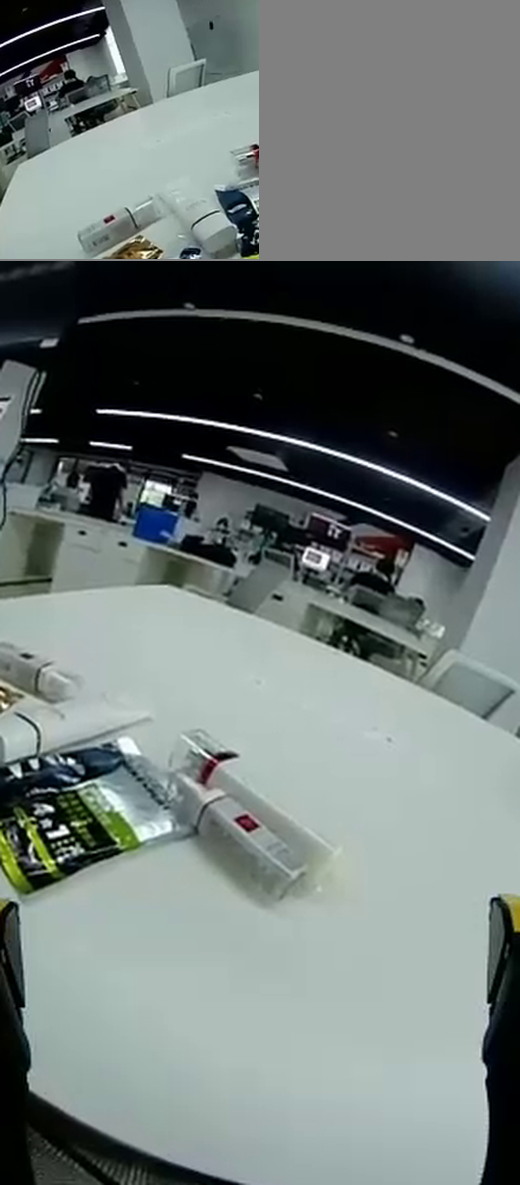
[request] distance camera the red label at (110,219)
(Unit: centimeters) Tell me briefly.
[reply] It's about 32.9 cm away.
[request] Which one is more distant from the lens: the red cap at (258,153) or the gold sachet at (132,257)? Tell me briefly.
[reply] That would be the red cap.
[request] In terms of depth, which comes first from the camera: the small dark sachet at (188,256) or the spot at pixel (213,47)? Tell me briefly.
[reply] The small dark sachet at (188,256) is closer to the camera.
[request] what is distance of the white tube at (198,216) to the camera
(Unit: centimeters) Tell me briefly.
[reply] That's 26.7 cm.
[request] The spot at pixel (140,23): more than 200 cm from the lens or not? Return a boolean.
[reply] true
